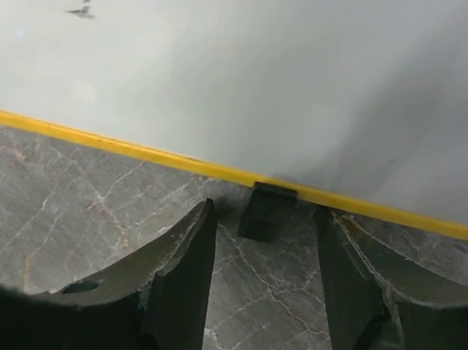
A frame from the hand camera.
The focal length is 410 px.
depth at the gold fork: gold fork not visible
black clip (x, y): (266, 210)
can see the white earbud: no
